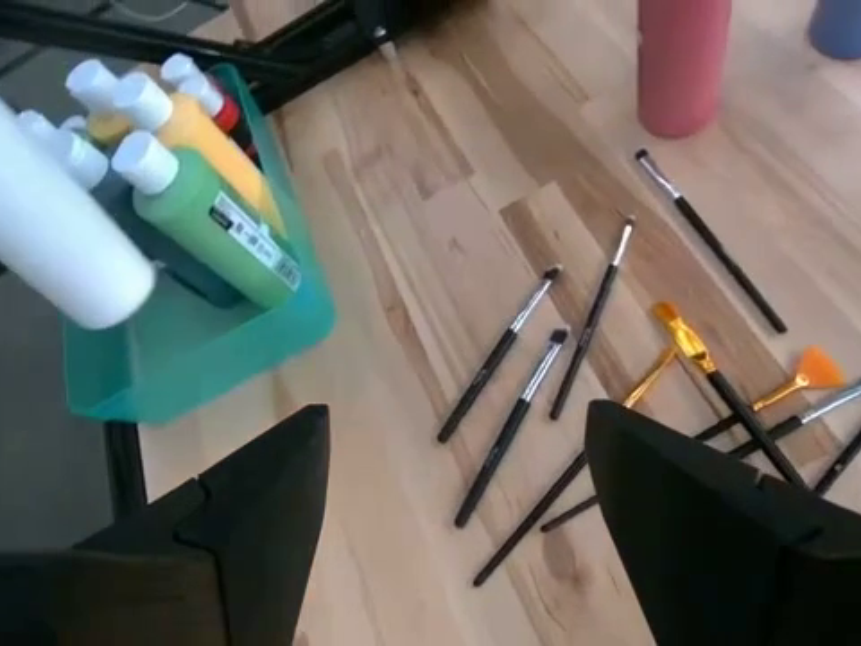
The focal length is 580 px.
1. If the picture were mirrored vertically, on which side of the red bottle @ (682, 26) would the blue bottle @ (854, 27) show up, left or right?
right
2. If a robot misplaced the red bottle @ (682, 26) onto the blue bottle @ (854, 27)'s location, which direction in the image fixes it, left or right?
left
